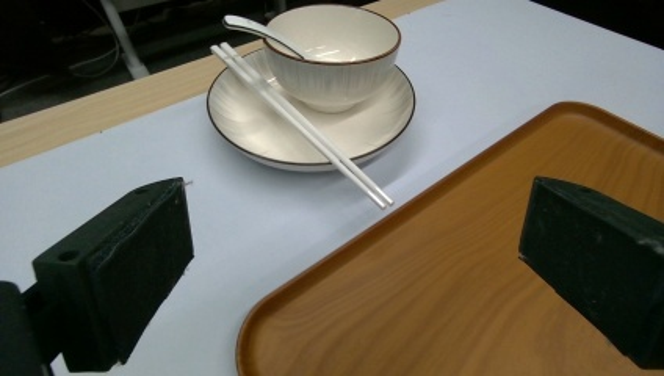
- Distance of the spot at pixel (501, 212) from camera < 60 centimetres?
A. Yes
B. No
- A
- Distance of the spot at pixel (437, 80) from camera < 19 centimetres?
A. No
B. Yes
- A
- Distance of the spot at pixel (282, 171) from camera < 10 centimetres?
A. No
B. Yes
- A
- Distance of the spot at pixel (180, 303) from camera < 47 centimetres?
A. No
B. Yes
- B
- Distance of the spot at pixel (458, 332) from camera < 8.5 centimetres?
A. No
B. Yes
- A
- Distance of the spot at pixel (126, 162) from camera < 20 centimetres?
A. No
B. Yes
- A
